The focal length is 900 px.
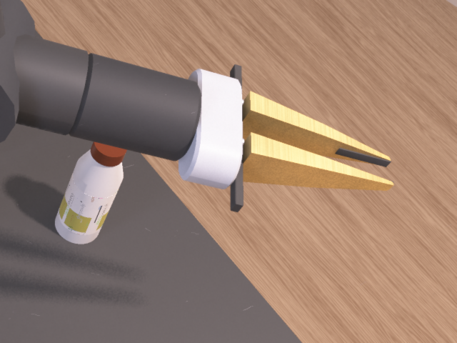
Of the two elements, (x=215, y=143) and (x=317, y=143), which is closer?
(x=215, y=143)

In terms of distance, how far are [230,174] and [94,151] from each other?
0.750 ft

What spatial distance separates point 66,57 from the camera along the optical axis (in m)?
0.56

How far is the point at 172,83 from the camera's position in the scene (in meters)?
0.58

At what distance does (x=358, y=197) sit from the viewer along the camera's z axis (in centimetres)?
210.2

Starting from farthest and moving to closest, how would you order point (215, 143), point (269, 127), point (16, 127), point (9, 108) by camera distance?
point (16, 127) → point (269, 127) → point (215, 143) → point (9, 108)

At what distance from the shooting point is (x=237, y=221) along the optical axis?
6.271 feet

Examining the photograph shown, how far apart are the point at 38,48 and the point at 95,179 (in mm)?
252

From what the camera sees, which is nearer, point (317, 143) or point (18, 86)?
point (18, 86)

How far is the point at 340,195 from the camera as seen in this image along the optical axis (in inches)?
82.00

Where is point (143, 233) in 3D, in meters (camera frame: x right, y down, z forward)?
(-0.085, 0.062, 0.895)

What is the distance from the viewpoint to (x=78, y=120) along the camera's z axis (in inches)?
22.24

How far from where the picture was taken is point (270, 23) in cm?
242.6

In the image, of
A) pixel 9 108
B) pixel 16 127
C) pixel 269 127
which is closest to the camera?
pixel 9 108

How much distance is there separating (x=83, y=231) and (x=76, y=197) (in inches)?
1.75

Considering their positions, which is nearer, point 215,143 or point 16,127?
point 215,143

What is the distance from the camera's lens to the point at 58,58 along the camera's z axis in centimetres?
55.7

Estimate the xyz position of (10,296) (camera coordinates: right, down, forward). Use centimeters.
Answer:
(-19.3, 11.0, 79.4)

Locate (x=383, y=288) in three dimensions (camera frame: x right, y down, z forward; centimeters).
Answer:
(33.6, 25.2, 194.2)

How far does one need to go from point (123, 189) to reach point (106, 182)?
0.12m

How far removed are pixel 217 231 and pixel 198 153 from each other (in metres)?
1.30

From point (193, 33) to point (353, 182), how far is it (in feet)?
5.52

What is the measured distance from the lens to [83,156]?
2.638 ft
